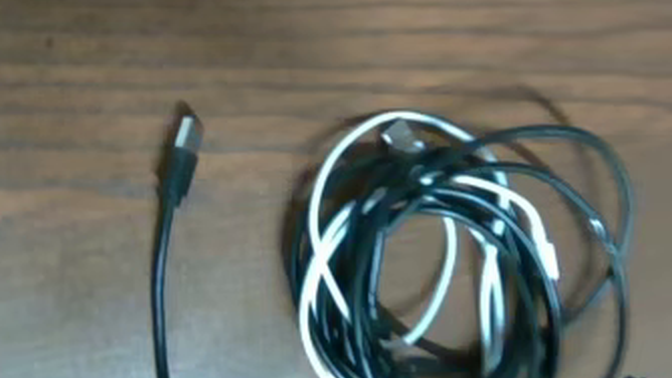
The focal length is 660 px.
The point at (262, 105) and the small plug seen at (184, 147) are 0.040 metres apart.
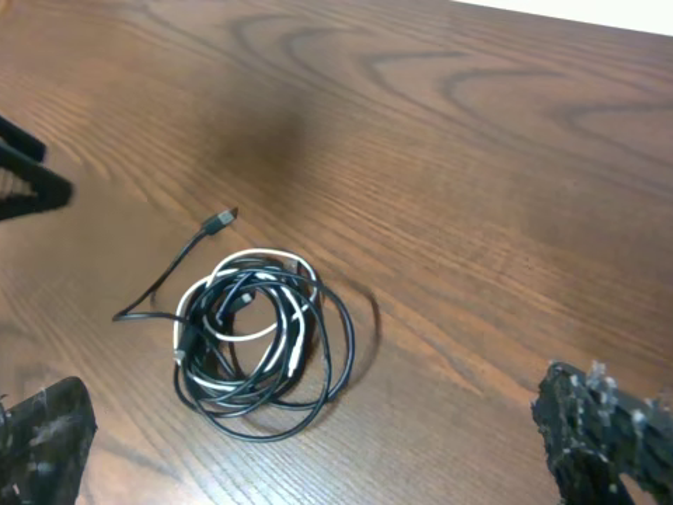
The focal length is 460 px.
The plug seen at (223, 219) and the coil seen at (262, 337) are 0.127 metres apart.
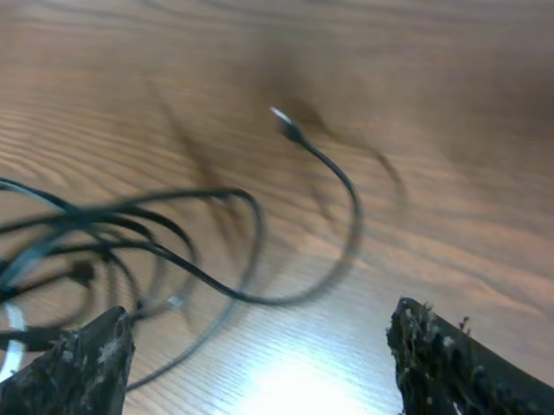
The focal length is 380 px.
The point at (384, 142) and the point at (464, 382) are 0.251 metres apart.
